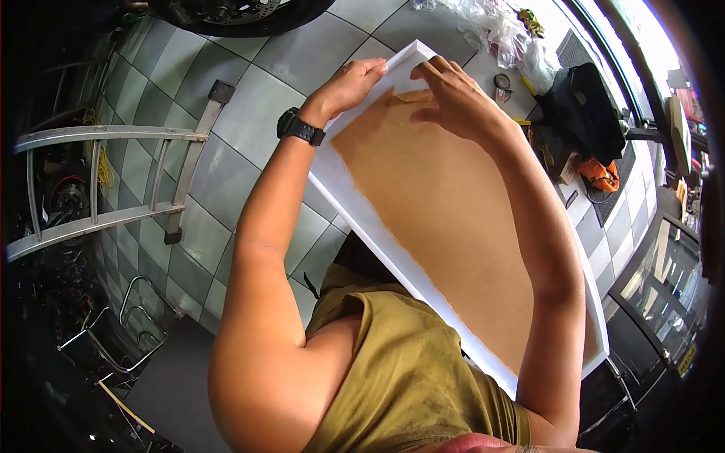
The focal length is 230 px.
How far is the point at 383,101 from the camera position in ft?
1.160

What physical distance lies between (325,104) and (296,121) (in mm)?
45

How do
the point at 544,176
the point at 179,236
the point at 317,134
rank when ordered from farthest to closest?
the point at 179,236
the point at 317,134
the point at 544,176

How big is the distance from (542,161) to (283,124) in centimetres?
91.2

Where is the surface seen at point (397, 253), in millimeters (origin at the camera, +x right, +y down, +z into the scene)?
(58, 49, 394)

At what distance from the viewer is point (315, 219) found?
2.698 feet

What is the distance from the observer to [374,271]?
0.412m

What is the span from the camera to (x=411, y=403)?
6.03 inches

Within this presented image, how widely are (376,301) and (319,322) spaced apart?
13.5 centimetres

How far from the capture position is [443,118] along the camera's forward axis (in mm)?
264

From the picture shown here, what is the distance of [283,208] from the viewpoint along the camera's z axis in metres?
0.312

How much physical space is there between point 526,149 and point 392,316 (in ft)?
0.838

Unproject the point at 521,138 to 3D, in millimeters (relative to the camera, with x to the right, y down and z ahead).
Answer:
(186, -102, 213)

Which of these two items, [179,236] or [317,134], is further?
[179,236]

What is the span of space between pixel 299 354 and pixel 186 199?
3.168 ft

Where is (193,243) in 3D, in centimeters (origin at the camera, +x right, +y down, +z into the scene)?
(-80.7, 9.1, 87.9)

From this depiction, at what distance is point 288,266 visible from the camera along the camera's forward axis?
0.896 meters

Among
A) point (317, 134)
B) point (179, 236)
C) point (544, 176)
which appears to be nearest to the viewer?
point (544, 176)

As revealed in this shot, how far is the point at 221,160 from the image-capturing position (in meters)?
0.742

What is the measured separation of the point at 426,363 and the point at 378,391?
0.243 ft

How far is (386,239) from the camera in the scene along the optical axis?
1.289 feet
